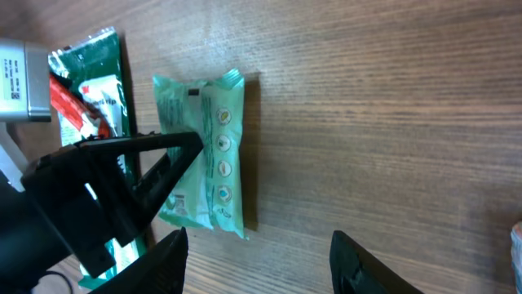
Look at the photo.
Q: Identify whether the pale green wipes packet seen at (x=200, y=104) is left or right of the gripper in the image.
A: left
Q: In the wrist cam view, is the pale green wipes packet seen at (x=200, y=104) up or down from where the gripper points, and by how much? No need to be exact. Say it as you would aloud.
A: two centimetres up
Q: Would moving the gripper 22 centimetres in its pointing direction leave it still before the pale green wipes packet seen at (x=200, y=104)?
A: no
